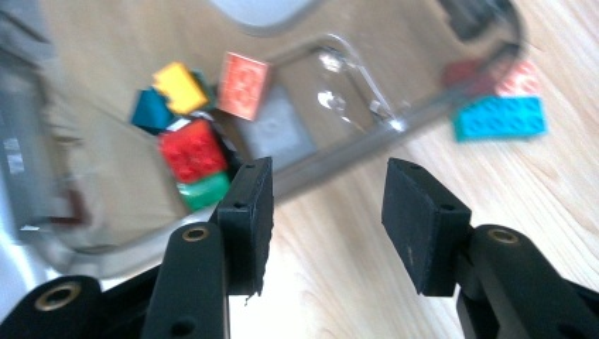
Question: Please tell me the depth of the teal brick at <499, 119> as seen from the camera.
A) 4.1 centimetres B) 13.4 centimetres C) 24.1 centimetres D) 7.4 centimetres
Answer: C

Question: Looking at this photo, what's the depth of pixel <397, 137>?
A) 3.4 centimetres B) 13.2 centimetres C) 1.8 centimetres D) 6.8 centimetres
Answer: B

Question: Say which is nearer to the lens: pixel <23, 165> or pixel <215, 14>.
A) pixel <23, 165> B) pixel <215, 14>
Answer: A

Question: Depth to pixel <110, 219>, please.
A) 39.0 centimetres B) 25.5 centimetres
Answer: B

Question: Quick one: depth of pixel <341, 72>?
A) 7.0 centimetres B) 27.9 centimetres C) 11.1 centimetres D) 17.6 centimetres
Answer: B

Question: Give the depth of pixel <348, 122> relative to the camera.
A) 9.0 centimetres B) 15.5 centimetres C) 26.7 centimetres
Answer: C

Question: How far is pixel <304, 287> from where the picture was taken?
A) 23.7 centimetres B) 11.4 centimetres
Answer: A

